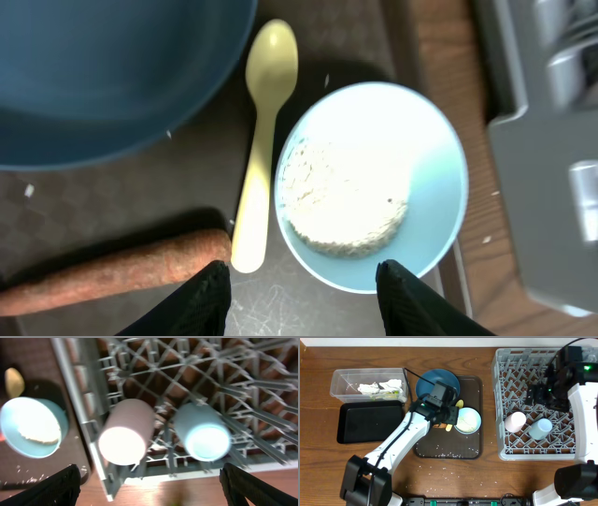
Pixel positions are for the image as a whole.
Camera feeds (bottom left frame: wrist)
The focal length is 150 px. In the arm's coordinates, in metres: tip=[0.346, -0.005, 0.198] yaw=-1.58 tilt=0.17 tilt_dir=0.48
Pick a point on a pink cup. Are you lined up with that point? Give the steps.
Pink cup: at (124, 431)
Where the gripper would land: (155, 417)
Gap right in the picture ≈ -0.033 m
Gap up in the picture ≈ 0.000 m
Picture right, in the arm's axes = (cos(yaw), sin(yaw)) = (cos(-1.58), sin(-1.58)) = (-0.009, -1.000)
Picture up, in the arm's axes = (-sin(yaw), cos(yaw)) = (1.000, -0.009)
Move = gap right * picture right + gap up * picture up = -0.033 * (-0.009, -1.000) + 0.000 * (1.000, -0.009) = (0.000, 0.033) m
Target = tip + move = (0.346, -0.005) + (0.000, 0.033) = (0.346, 0.028) m
Distance to move = sqrt(0.000^2 + 0.033^2) = 0.033 m
Lined up (within 0.02 m)? 0.033 >= 0.02, so no
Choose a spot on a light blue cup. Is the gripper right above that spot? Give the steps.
Light blue cup: at (205, 438)
Where the gripper would land: (155, 417)
Gap right in the picture ≈ 0.063 m
Gap up in the picture ≈ -0.011 m
Picture right, in the arm's axes = (cos(yaw), sin(yaw)) = (cos(-1.58), sin(-1.58)) = (-0.009, -1.000)
Picture up, in the arm's axes = (-sin(yaw), cos(yaw)) = (1.000, -0.009)
Move = gap right * picture right + gap up * picture up = 0.063 * (-0.009, -1.000) + (-0.011) * (1.000, -0.009) = (-0.012, -0.063) m
Target = tip + move = (0.346, -0.005) + (-0.012, -0.063) = (0.334, -0.068) m
Distance to move = sqrt((-0.012)^2 + (-0.063)^2) = 0.064 m
Lined up (within 0.02 m)? 0.064 >= 0.02, so no
